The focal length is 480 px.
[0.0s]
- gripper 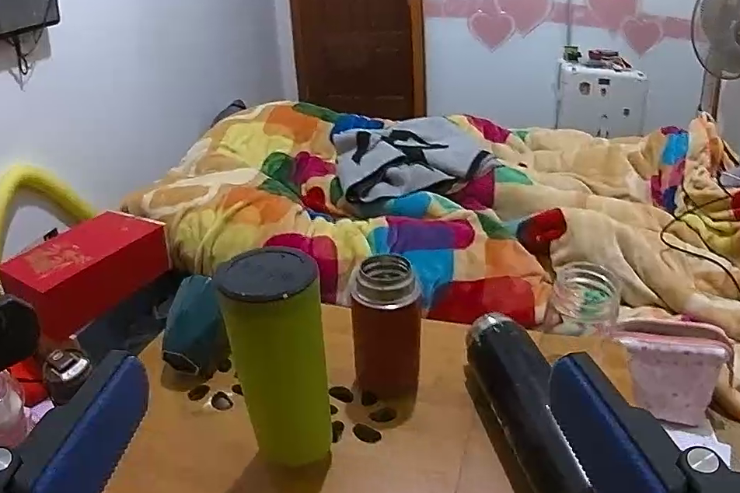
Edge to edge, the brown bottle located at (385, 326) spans 0.056 m.
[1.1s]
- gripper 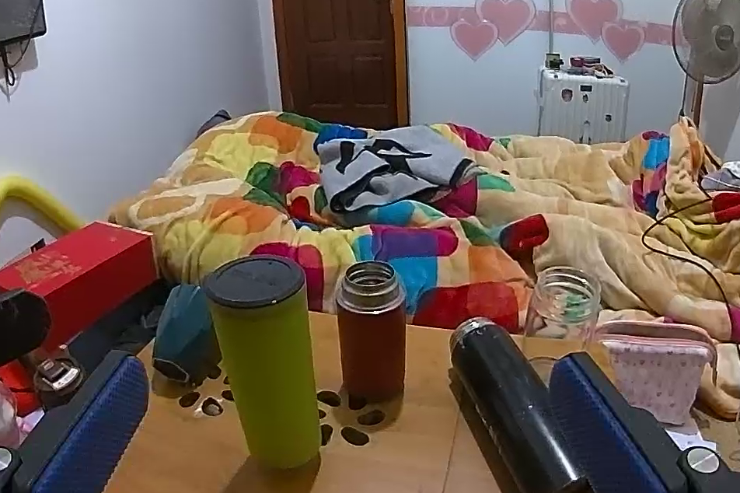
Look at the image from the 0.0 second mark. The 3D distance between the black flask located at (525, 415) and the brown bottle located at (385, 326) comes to 0.135 m.
